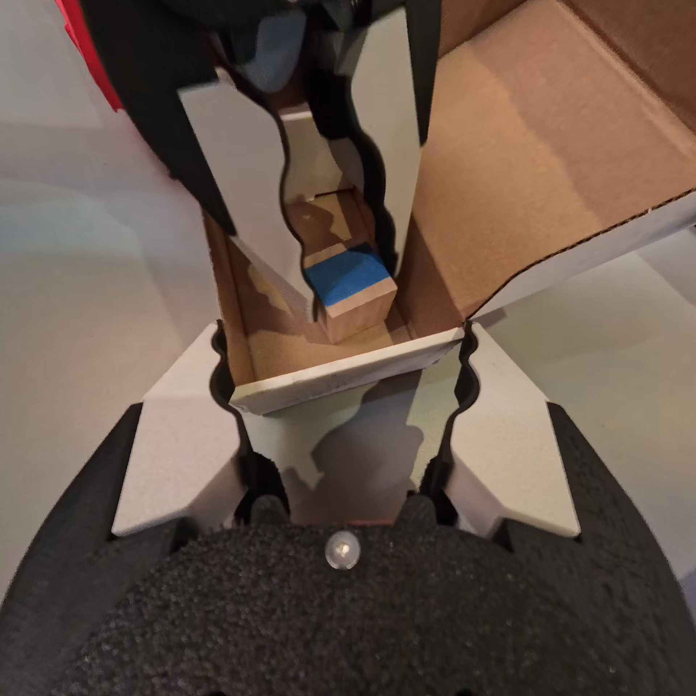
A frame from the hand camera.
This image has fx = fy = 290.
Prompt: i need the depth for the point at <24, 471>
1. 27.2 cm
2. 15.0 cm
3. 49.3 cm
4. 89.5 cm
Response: 2.

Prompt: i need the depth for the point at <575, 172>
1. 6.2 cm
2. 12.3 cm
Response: 2.

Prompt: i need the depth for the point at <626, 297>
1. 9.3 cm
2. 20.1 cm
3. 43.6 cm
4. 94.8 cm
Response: 2.

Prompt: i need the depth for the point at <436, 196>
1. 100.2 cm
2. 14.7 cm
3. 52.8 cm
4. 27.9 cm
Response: 2.

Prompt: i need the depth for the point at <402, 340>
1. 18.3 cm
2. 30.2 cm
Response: 1.

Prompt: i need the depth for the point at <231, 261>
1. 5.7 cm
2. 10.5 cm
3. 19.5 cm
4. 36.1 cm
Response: 3.

